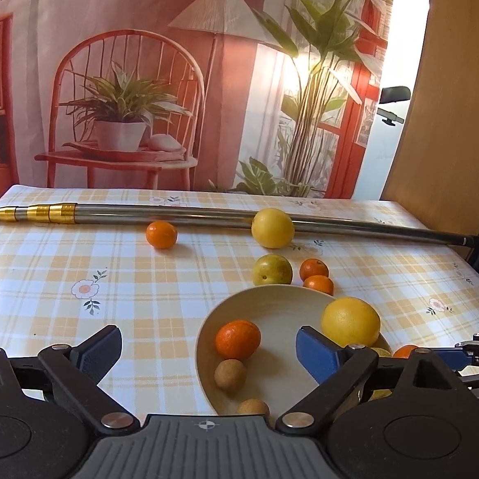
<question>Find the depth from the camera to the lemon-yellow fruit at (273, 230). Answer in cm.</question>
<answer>40.2 cm, roughly.</answer>
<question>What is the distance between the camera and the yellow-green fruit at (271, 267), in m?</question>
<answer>Depth: 0.328 m.</answer>
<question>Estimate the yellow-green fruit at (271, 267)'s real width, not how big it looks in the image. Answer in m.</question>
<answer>0.044 m</answer>
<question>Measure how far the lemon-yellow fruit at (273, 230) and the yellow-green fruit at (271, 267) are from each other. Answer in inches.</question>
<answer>Estimated: 3.5 in.</answer>
